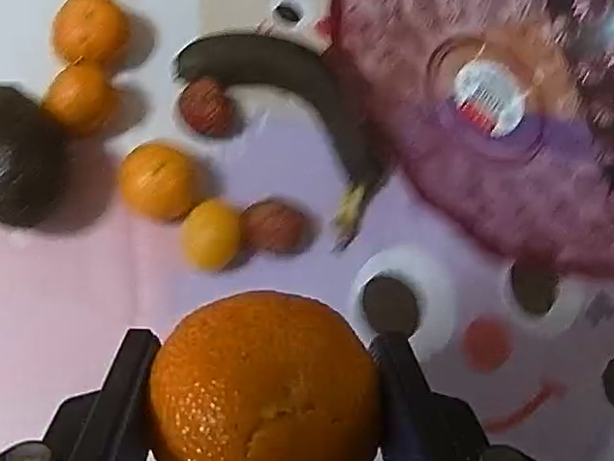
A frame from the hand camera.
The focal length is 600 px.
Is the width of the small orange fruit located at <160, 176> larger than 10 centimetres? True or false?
false

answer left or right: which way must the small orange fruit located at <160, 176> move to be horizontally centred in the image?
right

